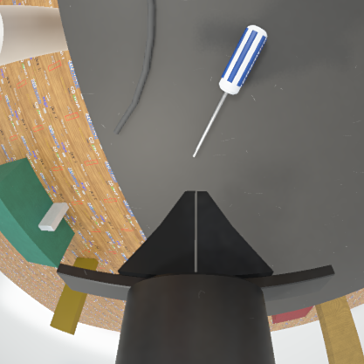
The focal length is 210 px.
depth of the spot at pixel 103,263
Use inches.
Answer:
68.6
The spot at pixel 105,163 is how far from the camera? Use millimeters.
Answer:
1075
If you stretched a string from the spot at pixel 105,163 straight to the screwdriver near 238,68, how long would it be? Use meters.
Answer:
1.019
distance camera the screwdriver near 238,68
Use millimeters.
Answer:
162
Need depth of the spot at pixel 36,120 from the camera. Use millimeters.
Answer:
955
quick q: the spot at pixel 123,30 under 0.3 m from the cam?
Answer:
yes
